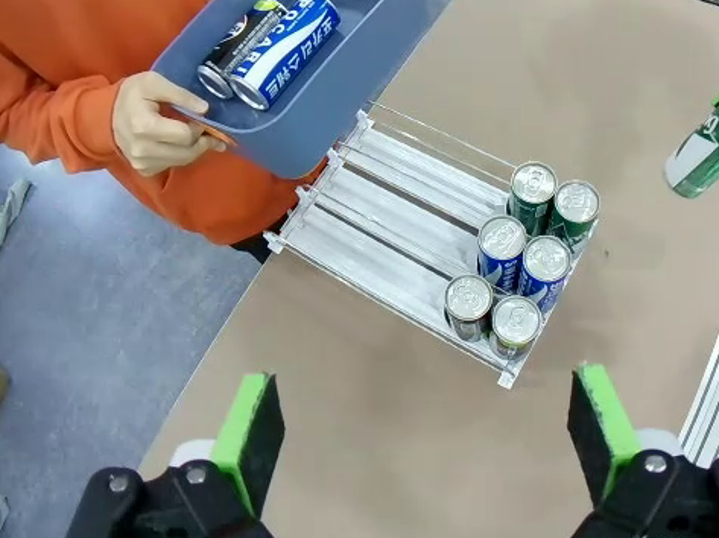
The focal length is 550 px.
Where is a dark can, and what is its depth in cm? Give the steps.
Pixel: (470, 300)
Edges: (444, 308), (490, 308)
Apparent size = 490 - 444 = 46 px
True size ≈ 4.8 cm
Distance from the camera = focal length * true size / apparent size = 550 * 4.8 / 46 = 57.4 cm
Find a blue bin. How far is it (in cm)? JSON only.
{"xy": [269, 132], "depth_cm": 47.7}
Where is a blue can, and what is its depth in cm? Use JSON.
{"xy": [263, 75], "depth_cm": 52.8}
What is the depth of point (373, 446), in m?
0.626
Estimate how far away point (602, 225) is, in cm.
72.1
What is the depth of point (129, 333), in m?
1.649
